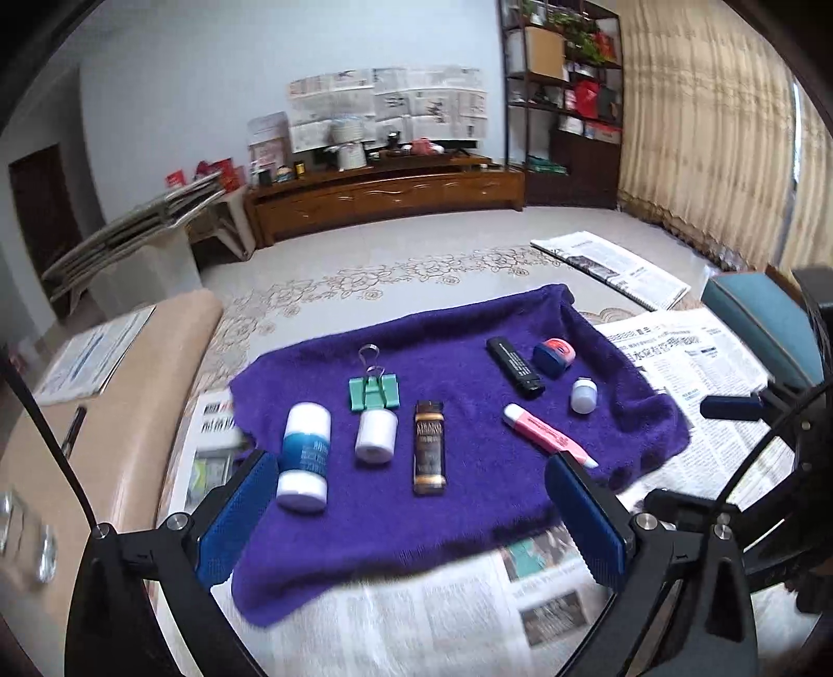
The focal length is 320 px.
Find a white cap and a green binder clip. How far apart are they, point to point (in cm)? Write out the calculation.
White cap: pixel (375, 436), depth ~ 22.1 cm
Green binder clip: pixel (373, 391), depth ~ 26.9 cm
Difference across the image ~ 2.9 cm
Depth difference = 26.9 - 22.1 = 4.8 cm
Straight-line distance = sqrt(difference across the image**2 + depth difference**2) = sqrt(2.9**2 + 4.8**2) = 5.6 cm
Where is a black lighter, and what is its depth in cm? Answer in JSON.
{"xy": [515, 367], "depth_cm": 28.1}
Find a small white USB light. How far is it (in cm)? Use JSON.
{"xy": [582, 395], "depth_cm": 23.8}
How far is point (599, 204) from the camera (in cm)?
211.7
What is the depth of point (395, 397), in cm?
27.0
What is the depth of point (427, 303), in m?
0.397
